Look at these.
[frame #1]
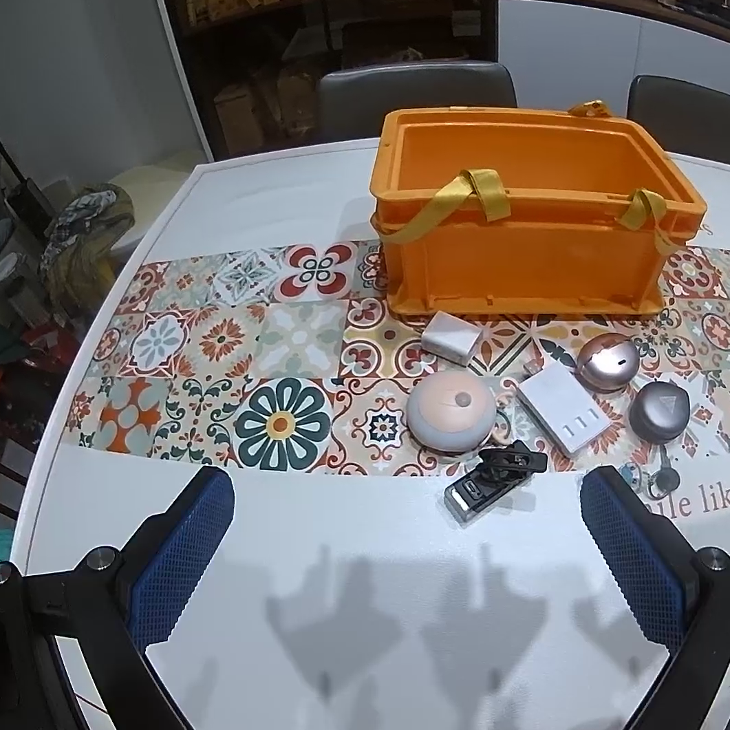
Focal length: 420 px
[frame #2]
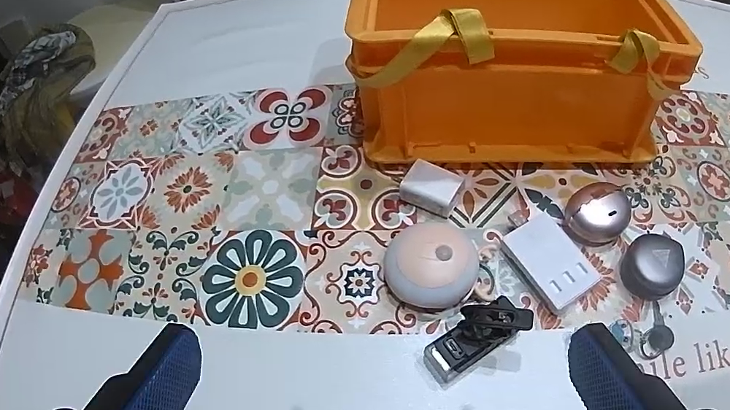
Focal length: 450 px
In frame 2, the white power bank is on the right.
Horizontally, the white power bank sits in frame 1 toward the right.
